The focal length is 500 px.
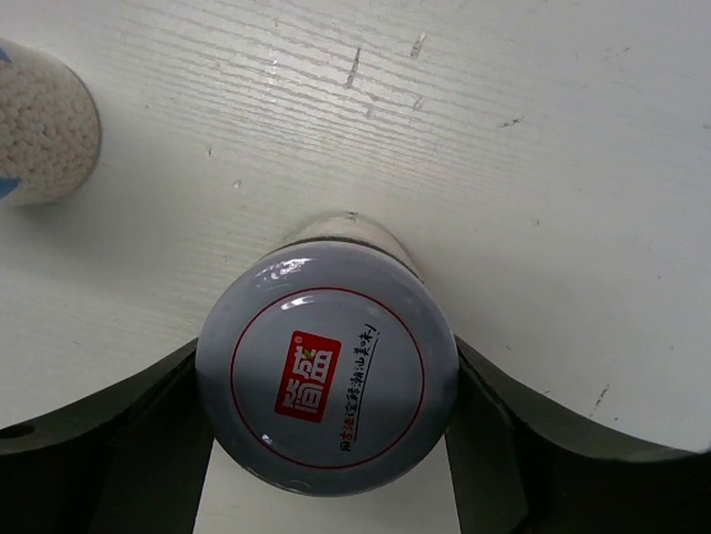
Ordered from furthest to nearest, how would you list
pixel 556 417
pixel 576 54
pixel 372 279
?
1. pixel 576 54
2. pixel 372 279
3. pixel 556 417

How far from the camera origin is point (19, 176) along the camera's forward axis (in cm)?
16.3

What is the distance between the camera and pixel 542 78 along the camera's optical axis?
0.193 m

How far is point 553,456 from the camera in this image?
0.064 meters

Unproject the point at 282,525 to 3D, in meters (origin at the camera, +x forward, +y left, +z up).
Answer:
(0.225, 0.034, -0.120)

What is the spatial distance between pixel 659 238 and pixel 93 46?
237mm

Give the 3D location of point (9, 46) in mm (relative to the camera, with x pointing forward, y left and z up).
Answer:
(163, 112, 71)

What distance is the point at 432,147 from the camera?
198mm

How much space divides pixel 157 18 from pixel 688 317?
9.63 inches

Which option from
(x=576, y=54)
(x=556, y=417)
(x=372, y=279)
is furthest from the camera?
(x=576, y=54)

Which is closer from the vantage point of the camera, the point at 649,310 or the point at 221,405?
the point at 221,405

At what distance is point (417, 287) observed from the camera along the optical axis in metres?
0.110

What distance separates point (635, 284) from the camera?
0.204 meters

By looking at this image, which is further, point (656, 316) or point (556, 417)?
point (656, 316)

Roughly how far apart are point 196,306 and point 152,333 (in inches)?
0.93

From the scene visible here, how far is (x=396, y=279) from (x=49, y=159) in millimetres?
138

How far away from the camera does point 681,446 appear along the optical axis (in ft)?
0.705

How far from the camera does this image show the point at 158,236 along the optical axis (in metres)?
0.206

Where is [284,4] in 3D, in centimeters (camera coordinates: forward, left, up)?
(19.1, 2.7, 9.9)

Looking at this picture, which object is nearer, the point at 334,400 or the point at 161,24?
the point at 334,400

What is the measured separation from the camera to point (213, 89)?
197 mm

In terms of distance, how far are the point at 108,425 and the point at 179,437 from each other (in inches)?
1.20

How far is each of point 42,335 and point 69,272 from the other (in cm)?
3.2
